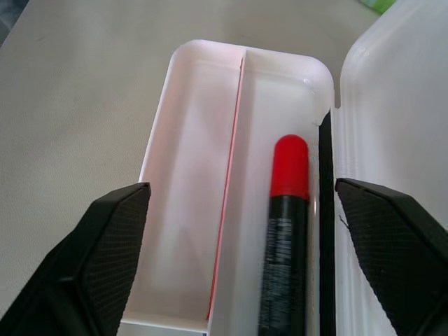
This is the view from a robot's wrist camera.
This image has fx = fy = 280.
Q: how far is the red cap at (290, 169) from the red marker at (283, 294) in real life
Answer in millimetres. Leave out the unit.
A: 54
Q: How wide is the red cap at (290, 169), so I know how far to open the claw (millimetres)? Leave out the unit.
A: 17
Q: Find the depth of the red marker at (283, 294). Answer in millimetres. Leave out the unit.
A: 109
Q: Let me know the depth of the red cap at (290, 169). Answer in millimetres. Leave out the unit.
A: 129
